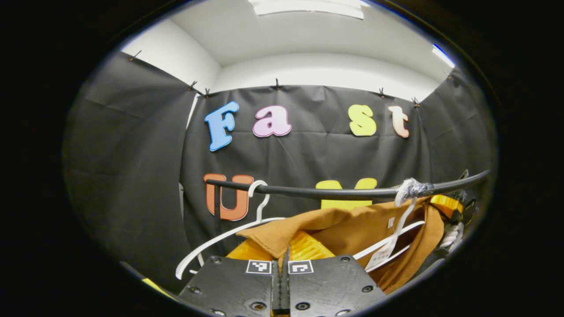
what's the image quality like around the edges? fisheye distorted with dark, black corners
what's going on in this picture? a gripper is in front of a dark rail with hangers and a brown garment, with colorful letters on a black curtain behind it.
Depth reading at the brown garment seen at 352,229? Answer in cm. 14.7 centimetres
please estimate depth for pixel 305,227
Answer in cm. 12.3 centimetres
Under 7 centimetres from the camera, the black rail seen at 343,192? no
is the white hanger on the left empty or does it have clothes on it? it looks mostly bare, with its white frame showing.
